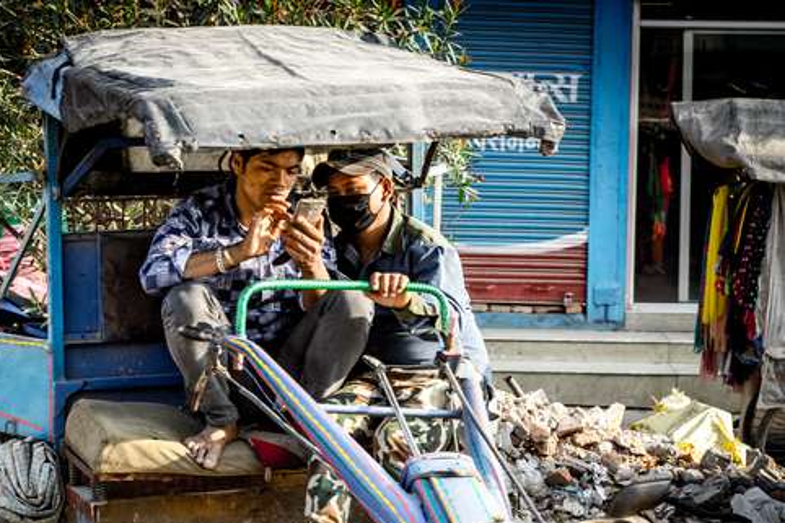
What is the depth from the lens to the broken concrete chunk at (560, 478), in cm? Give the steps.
Opposite edges: (544, 478), (573, 478)
Actual size across the line of sight ≈ 14.0 cm
Size in pixels = 573 − 544 = 29 px
Focal length ≈ 1640 px
Distance = focal length × actual size / size in pixels = 1640 × 14.0 / 29 = 791.7 cm
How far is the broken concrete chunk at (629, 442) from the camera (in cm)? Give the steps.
Opposite edges: (613, 436), (646, 450)
Actual size across the line of sight ≈ 18.9 cm
Size in pixels = √((646 − 613)² + (450 − 436)²) = 36 px
Distance = focal length × actual size / size in pixels = 1640 × 18.9 / 36 = 861.0 cm
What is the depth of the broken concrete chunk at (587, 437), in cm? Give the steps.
Opposite edges: (571, 442), (601, 435)
Actual size across the line of sight ≈ 16.3 cm
Size in pixels = √((601 − 571)² + (442 − 435)²) = 31 px
Distance = focal length × actual size / size in pixels = 1640 × 16.3 / 31 = 862.3 cm
